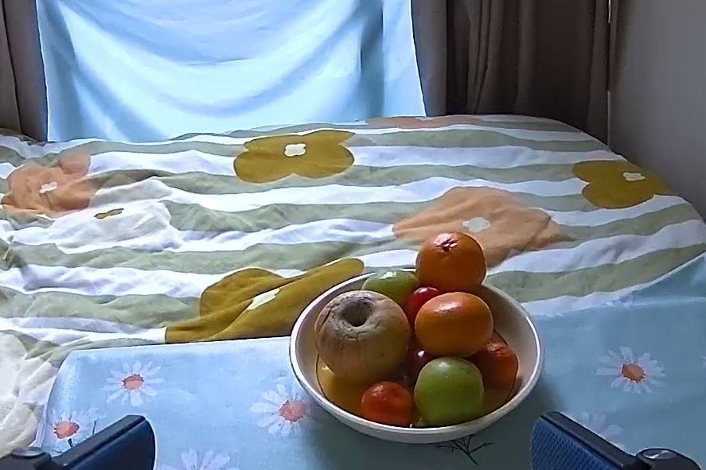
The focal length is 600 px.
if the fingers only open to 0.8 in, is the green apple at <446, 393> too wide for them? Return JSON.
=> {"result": true}
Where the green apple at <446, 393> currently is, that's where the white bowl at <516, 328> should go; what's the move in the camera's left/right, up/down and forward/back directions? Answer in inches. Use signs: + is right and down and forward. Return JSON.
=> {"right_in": -3.0, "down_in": 1.5, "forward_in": -3.4}
